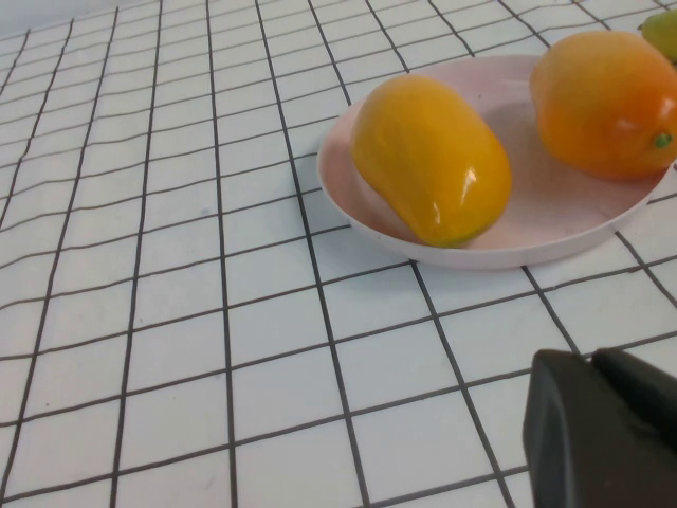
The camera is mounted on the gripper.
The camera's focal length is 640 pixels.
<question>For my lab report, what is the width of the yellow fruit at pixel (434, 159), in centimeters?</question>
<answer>6 cm</answer>
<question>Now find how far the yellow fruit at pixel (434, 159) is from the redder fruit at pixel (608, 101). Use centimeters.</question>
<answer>8 cm</answer>
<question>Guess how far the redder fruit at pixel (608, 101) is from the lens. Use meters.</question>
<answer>0.29 m</answer>
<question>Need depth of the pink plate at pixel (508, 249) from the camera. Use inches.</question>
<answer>11 in</answer>
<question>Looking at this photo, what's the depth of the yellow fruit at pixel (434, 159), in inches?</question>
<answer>11 in</answer>
